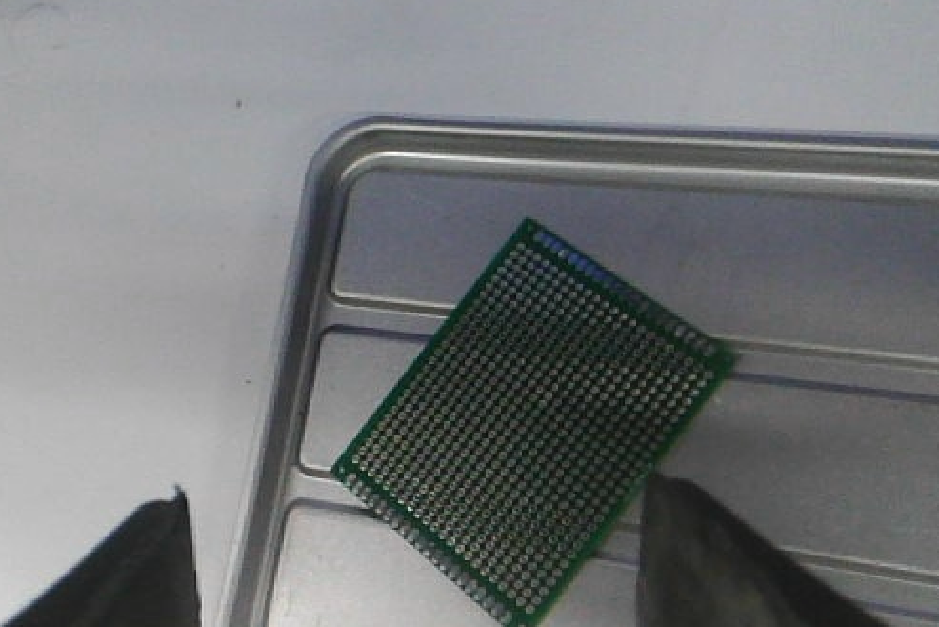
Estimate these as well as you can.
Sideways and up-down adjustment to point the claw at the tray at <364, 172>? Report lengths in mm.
13 to the left and 16 up

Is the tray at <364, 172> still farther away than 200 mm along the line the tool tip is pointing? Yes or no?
no

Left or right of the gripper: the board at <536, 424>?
right

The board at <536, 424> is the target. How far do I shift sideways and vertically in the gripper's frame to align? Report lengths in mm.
29 to the right and 34 down

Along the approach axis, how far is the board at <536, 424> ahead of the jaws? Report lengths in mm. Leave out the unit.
101

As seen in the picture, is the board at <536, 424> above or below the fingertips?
above

